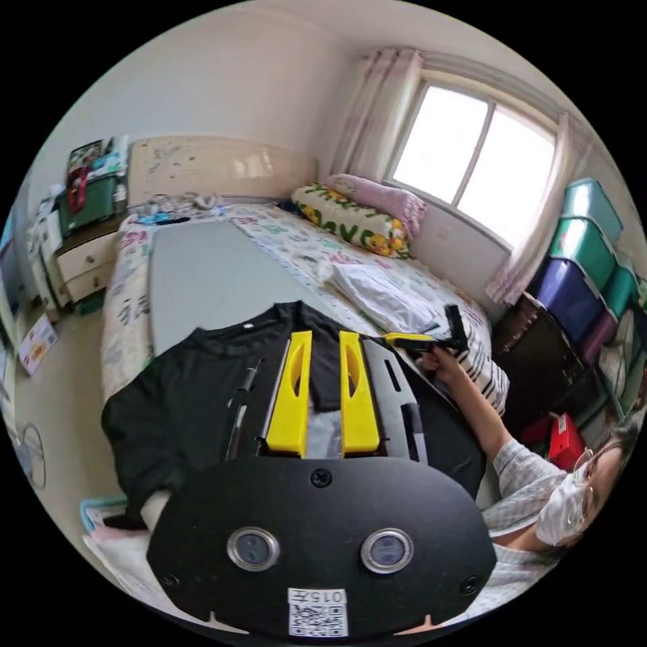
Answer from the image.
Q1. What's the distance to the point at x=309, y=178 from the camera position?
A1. 2.00 m

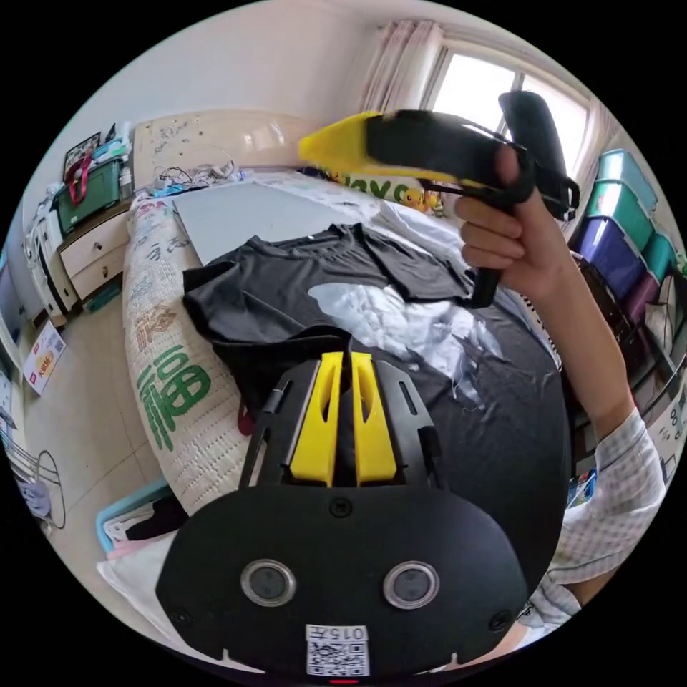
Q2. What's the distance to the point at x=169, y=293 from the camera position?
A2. 0.26 m

